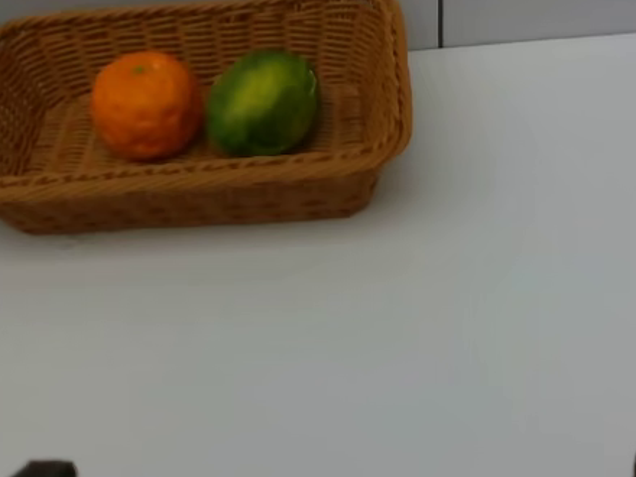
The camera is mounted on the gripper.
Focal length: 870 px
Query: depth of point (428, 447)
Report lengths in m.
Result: Around 0.423 m.
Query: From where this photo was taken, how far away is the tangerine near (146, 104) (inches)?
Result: Roughly 21.5 in from the viewpoint.
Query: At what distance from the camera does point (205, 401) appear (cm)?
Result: Approximately 45.8 cm.
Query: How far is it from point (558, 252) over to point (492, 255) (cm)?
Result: Around 3.8 cm, point to point.
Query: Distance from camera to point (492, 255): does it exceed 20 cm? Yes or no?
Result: Yes
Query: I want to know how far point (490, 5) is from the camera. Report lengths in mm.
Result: 640 mm from the camera.
